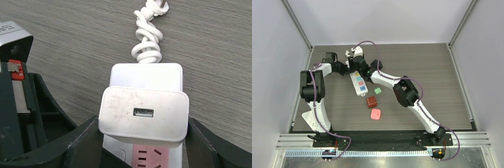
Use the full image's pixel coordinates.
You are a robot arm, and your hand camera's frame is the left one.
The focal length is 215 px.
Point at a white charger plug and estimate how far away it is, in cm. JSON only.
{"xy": [143, 114], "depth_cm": 12.7}
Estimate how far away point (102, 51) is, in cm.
28.3
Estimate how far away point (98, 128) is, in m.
0.13
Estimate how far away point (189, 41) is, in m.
0.27
